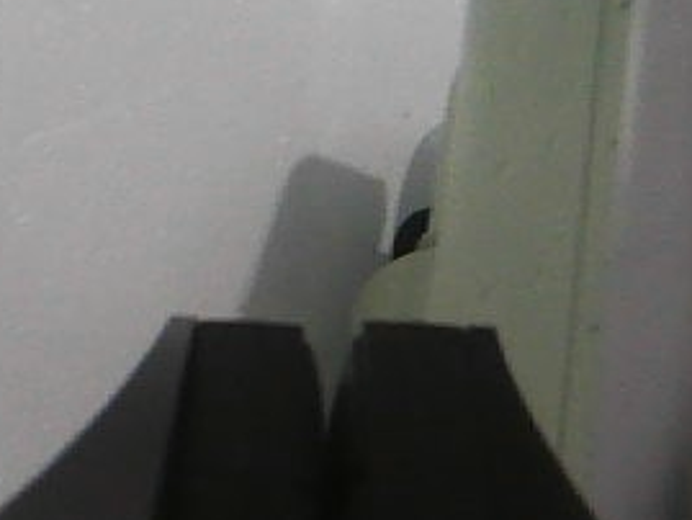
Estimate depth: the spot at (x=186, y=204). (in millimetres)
I'd estimate 349 mm.

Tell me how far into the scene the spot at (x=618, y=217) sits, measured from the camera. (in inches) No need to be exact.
I'd say 6 in.

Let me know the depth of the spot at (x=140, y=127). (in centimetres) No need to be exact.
It's 35 cm away.

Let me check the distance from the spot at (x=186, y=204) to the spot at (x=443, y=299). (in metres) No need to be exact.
They're about 0.14 m apart.

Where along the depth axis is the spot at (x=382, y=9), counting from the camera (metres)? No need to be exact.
That's 0.40 m.

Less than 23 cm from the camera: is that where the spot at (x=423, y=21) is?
No.

